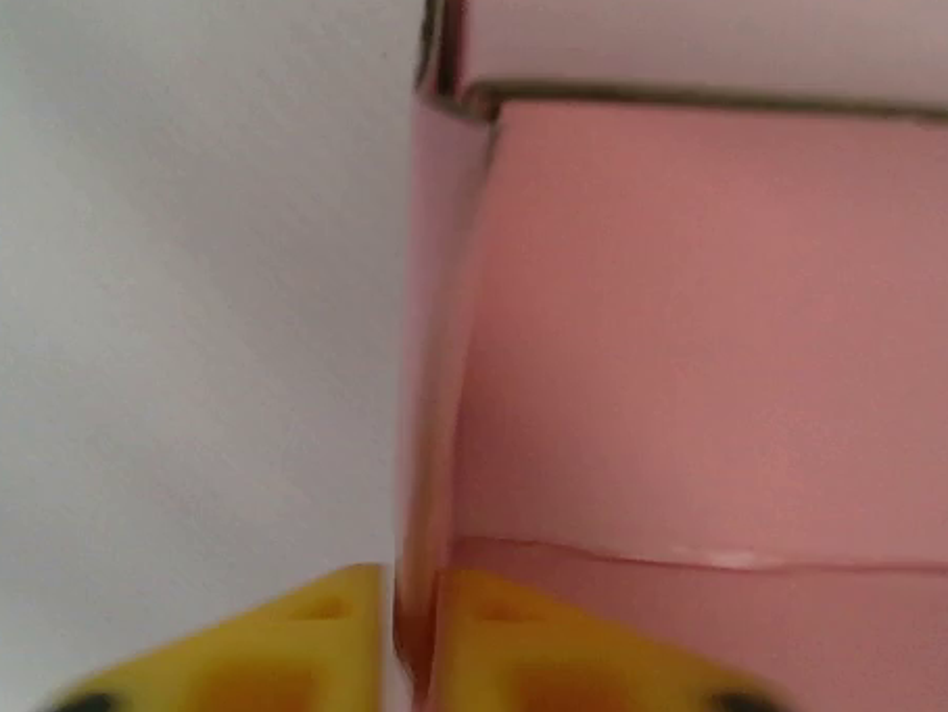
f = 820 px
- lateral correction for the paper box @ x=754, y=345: Right
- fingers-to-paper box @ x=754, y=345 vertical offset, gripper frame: Up 1.2 centimetres
